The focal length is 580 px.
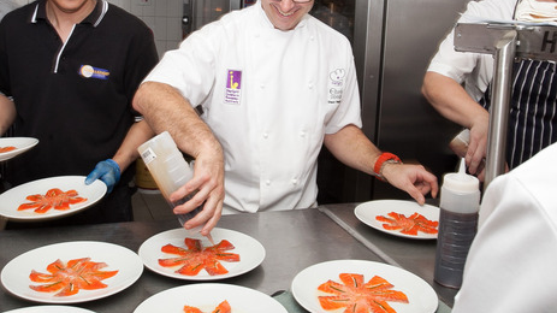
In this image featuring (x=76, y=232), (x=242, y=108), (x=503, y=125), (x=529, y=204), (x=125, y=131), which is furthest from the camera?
(x=125, y=131)

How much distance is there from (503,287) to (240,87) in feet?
4.93

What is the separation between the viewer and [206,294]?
1213 millimetres

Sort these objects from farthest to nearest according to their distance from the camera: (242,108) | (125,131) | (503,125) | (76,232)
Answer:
(125,131) → (242,108) → (76,232) → (503,125)

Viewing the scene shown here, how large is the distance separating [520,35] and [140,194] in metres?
4.89

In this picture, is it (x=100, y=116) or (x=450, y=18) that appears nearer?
(x=100, y=116)

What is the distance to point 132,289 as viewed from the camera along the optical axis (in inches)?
49.7

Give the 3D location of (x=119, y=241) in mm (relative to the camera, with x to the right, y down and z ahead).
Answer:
(-413, 219, 1502)

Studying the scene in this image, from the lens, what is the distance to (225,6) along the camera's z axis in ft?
13.0

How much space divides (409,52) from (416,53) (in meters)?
0.04

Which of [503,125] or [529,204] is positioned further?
[503,125]

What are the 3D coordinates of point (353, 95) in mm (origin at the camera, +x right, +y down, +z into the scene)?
(280, -230, 2175)

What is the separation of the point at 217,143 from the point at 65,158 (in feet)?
3.28

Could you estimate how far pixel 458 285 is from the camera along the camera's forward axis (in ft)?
4.36

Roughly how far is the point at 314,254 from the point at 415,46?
144cm

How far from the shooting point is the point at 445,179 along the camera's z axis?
1236 millimetres

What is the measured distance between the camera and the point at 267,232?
161 cm

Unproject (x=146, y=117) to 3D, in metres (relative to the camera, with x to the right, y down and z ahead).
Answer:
(-0.41, -0.12, 1.78)

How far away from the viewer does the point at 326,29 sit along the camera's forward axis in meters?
2.15

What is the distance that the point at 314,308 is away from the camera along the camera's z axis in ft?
3.79

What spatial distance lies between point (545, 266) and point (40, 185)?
1.57 meters

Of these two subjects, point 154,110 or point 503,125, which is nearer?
point 503,125

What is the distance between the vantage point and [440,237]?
52.0 inches
